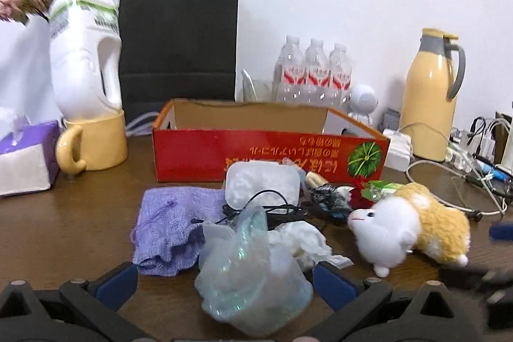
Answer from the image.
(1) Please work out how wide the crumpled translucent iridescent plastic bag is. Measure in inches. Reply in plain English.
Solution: The real-world width of the crumpled translucent iridescent plastic bag is close to 2.5 inches.
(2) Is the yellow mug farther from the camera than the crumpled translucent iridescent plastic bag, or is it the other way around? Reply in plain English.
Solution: Checking the yellow mug against the crumpled translucent iridescent plastic bag, the farther from the camera turns out to be the yellow mug.
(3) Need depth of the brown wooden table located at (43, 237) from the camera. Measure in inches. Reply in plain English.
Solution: Looking through the camera, the brown wooden table is about 9.4 inches away.
